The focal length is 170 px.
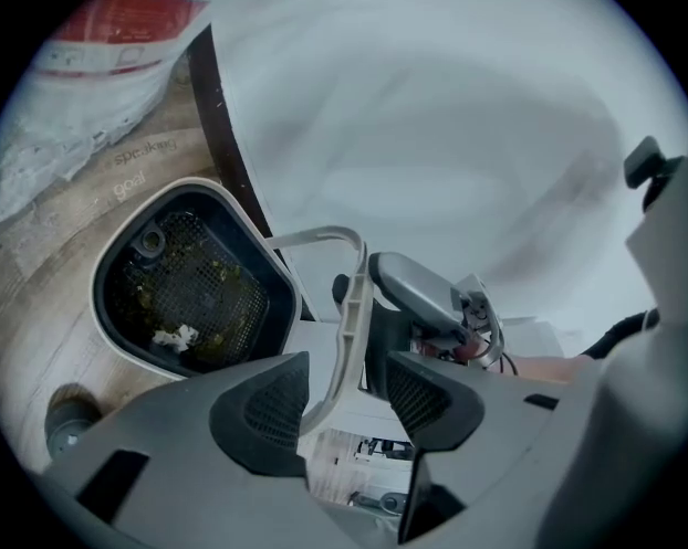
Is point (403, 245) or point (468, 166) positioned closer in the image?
point (468, 166)

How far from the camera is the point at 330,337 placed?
52.1 centimetres

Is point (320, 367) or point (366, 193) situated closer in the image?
point (366, 193)

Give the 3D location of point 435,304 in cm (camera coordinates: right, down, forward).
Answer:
(6.2, 2.0, 10.4)

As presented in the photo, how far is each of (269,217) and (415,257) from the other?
1.080 ft

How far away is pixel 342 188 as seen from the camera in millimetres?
281

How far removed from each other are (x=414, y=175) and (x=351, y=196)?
115 mm

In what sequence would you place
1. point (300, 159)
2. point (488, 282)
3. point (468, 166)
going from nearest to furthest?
point (468, 166)
point (300, 159)
point (488, 282)

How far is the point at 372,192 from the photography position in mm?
274

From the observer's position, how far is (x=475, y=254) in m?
0.290

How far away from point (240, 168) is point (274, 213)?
123 millimetres

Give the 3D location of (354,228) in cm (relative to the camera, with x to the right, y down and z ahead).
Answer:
(2.1, -9.3, 32.5)

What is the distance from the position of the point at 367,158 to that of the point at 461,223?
204 millimetres

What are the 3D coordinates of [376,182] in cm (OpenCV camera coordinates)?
(5.6, -15.8, 26.2)

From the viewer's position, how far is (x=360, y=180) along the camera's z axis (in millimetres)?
266

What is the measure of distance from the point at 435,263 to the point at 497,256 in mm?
138

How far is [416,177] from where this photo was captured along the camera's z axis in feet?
0.787

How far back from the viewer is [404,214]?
0.284 meters

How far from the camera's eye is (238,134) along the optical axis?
0.778 ft

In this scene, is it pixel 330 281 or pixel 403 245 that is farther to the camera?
pixel 330 281

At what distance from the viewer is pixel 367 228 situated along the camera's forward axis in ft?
1.045

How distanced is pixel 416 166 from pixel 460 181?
79mm

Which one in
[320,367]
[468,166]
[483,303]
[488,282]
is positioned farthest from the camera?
[320,367]
